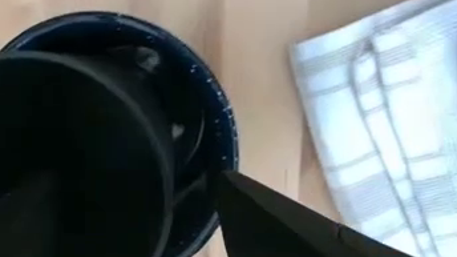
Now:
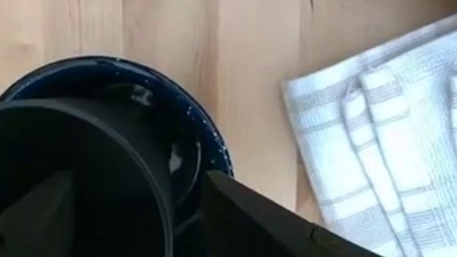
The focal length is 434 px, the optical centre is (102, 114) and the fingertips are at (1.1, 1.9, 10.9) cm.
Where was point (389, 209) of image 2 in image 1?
[396, 176]
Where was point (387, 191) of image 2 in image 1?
[394, 157]
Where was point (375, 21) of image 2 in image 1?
out of view
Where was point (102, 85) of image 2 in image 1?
[104, 47]
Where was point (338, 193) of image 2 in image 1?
[343, 160]
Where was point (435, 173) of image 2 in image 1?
[444, 140]
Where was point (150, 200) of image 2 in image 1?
[151, 164]
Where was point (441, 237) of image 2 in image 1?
[447, 204]
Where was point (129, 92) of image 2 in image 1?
[133, 57]
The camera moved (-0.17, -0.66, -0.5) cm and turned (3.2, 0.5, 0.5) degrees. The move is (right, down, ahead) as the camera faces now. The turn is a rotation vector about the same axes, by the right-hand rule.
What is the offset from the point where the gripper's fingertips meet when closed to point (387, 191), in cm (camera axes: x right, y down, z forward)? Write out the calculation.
In image 1: (394, 157)
Lens distortion: small
With the camera's turn undone = (394, 157) rotated by (-3.2, -0.5, -0.5) degrees = (391, 179)
Shift in y = 179 - 191 = -12 px
Pixels from centre = 179 - 114 = 65 px
Depth = (focal length * move down - pixels from centre * move ahead) / shift = (434 * (-0.66) - 65 * (-0.5)) / (-12) = (-286.44 - (-32.5)) / (-12) = -253.94 / (-12) = 21.2 cm
Right of the camera ≈ 14.1 cm
Down from the camera ≈ 3.8 cm
From the fingertips = (right, down, depth) - fingertips = (14.1, 3.8, 21.2) - (1.1, 1.9, 10.9) = (13.0, 1.9, 10.3) cm
Would the fingertips close on that exact spot? no
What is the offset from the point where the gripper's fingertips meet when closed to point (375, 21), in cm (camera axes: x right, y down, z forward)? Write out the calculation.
In image 1: out of view, so can't triangulate
Estimated depth ≈ 21.4 cm
Right of the camera = (x - centre x) * depth / focal length = (375 - 102) * 21.4 / 434 = 13.5 cm
Down from the camera = (y - centre y) * depth / focal length = (21 - 114) * 21.4 / 434 = -4.6 cm
From the fingertips = (right, down, depth) - fingertips = (13.5, -4.6, 21.4) - (1.1, 1.9, 10.9) = (12.4, -6.5, 10.5) cm
Would the fingertips close on that exact spot? no
